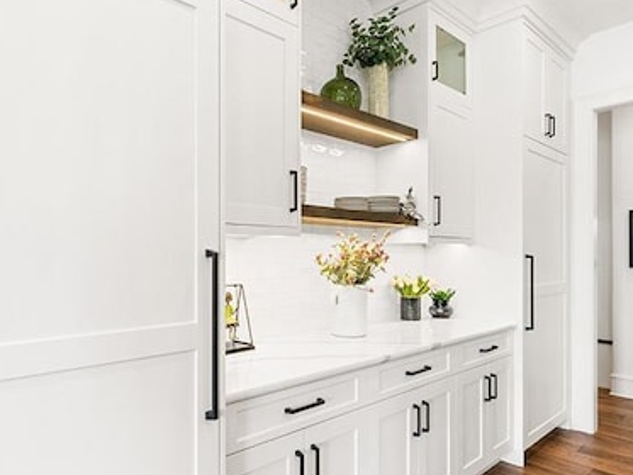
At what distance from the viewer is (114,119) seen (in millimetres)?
1125

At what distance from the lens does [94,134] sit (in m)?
1.09

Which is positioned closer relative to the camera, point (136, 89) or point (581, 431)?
point (136, 89)

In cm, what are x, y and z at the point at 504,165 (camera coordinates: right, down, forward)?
(112, -43, 318)

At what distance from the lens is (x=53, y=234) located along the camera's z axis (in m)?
1.01

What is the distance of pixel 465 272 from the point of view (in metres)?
3.34

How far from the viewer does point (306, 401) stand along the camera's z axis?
173cm

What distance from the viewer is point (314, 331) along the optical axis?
8.58 ft

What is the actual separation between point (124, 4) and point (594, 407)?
3948mm

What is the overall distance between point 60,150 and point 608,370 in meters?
5.14

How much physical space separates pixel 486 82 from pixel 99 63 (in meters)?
2.75

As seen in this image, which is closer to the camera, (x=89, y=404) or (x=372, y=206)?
(x=89, y=404)

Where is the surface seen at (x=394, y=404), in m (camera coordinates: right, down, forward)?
(0.32, 0.70, 2.13)

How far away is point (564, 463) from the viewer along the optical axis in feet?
10.4

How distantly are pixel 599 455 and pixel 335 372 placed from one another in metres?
2.43

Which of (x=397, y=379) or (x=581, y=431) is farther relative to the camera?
(x=581, y=431)

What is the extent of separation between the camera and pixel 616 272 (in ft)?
15.4

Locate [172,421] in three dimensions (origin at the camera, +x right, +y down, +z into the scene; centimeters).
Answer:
(-36, 46, 121)

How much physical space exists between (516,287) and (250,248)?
1.71 metres

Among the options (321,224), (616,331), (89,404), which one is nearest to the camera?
(89,404)

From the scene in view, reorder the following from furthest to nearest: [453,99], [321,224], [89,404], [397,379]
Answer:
[453,99] → [321,224] → [397,379] → [89,404]

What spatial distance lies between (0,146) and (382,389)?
5.39 ft

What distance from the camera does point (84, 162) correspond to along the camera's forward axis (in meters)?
1.07
